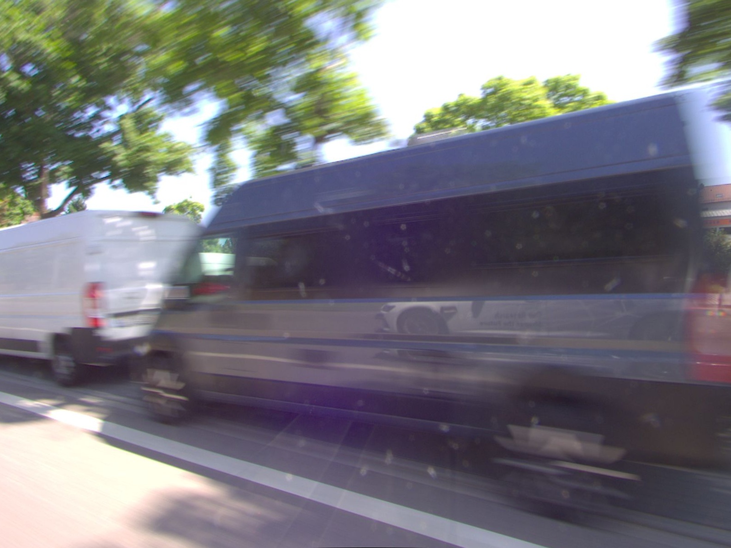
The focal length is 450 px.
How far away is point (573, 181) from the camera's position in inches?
108

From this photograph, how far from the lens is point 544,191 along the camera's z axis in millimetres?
2814

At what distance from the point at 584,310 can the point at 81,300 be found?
20.8 feet

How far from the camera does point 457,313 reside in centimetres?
308

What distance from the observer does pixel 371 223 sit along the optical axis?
3.40 metres

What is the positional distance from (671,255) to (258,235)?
3160 mm

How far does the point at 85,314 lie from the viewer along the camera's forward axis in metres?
6.17

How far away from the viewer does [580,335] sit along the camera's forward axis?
269 cm

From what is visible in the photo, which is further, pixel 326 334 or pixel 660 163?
pixel 326 334

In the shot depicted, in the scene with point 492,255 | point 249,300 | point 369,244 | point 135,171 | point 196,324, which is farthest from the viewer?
point 135,171

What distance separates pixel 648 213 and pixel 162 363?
4545 mm

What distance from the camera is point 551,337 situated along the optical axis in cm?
277

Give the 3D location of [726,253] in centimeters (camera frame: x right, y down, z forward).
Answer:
(189, -10, 234)

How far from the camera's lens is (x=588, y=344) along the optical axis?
2.67m

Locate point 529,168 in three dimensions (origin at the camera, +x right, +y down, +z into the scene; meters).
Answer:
(1.04, -0.64, 2.86)

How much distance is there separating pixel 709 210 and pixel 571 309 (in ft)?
2.80

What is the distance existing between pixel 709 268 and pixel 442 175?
5.37 ft

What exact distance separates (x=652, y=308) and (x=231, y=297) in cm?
335

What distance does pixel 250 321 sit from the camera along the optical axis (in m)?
4.27

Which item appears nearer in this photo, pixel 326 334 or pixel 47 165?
pixel 326 334

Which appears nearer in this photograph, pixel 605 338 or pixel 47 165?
pixel 605 338

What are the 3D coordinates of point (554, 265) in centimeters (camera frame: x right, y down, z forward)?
(117, -5, 276)

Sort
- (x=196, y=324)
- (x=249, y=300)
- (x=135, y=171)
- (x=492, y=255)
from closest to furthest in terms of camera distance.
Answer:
(x=492, y=255), (x=249, y=300), (x=196, y=324), (x=135, y=171)
